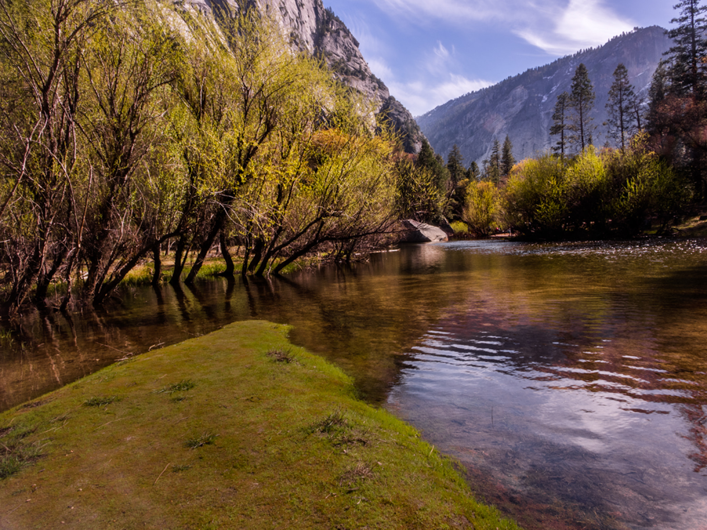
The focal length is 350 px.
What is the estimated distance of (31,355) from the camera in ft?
27.7

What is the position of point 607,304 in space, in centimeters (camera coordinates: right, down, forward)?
(798, 123, 1104)

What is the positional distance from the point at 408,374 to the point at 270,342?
336 centimetres

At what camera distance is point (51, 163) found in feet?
33.3

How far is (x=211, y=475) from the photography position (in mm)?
3311

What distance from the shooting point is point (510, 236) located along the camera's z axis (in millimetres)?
61125

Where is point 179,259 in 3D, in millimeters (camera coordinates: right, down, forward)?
(-10137, -311, 20484)

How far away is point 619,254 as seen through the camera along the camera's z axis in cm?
2502

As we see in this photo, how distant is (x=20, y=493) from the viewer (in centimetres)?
306

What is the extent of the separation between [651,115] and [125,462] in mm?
76685

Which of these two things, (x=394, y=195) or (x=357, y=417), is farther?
(x=394, y=195)

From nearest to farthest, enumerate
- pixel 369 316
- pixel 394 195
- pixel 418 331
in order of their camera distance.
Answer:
pixel 418 331 < pixel 369 316 < pixel 394 195

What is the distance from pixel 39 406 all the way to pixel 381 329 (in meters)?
7.06

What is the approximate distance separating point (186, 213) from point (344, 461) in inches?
528

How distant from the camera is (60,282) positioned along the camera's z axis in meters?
18.2

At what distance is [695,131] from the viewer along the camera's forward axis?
39969 mm

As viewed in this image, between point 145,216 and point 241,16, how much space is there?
1004 centimetres

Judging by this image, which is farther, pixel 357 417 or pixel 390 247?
pixel 390 247

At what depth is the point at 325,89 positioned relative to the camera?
60.6 feet

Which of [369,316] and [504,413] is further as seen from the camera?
[369,316]

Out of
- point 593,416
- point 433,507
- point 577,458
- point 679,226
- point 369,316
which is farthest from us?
point 679,226

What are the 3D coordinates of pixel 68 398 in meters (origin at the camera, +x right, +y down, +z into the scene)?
(-4.15, 1.94, 5.13)

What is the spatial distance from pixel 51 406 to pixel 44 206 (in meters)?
8.59
